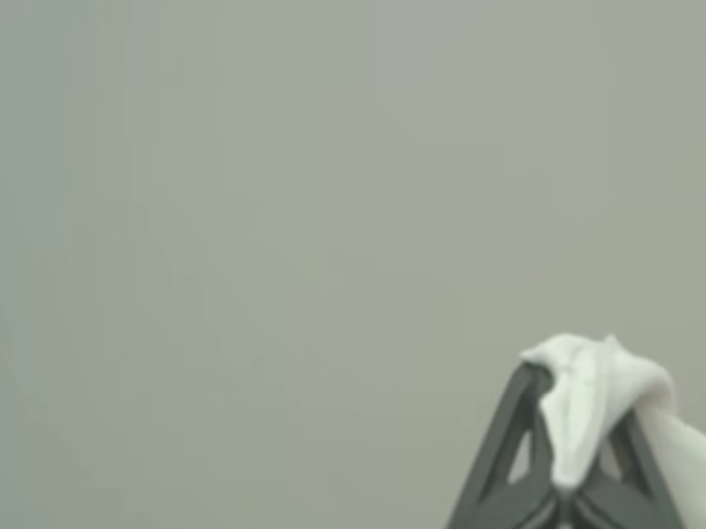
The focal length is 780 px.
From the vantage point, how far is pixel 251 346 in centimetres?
37.2

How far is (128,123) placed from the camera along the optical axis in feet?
1.172

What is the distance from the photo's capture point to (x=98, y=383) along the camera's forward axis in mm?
363

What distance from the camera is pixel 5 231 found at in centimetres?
35.1

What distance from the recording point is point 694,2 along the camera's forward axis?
1.289ft

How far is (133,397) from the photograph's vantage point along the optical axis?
0.366 meters

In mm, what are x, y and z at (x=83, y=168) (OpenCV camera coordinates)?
(-107, -39, 352)

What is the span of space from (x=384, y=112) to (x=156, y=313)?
13.6cm

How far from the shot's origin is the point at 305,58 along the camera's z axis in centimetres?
36.5

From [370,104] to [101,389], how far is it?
0.173 m

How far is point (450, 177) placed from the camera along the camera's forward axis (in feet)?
1.278

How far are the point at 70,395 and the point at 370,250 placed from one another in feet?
0.475

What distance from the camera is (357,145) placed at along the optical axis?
0.375m

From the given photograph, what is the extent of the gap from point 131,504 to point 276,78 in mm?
201

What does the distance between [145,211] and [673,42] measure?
0.897 feet

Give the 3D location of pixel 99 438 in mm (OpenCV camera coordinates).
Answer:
(-109, 77, 365)

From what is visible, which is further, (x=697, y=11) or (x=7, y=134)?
(x=697, y=11)

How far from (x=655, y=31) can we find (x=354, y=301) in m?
0.210

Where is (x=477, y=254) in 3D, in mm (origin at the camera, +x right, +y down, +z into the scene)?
(64, -6, 399)
